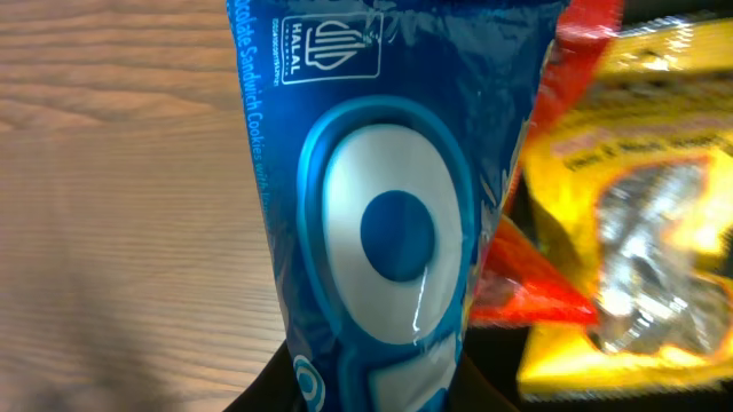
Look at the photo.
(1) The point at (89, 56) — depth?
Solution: 238 millimetres.
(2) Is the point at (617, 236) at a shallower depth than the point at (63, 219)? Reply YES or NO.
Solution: YES.
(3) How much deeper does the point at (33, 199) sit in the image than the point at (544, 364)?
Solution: 108 millimetres.
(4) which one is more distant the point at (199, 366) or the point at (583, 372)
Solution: The point at (199, 366).
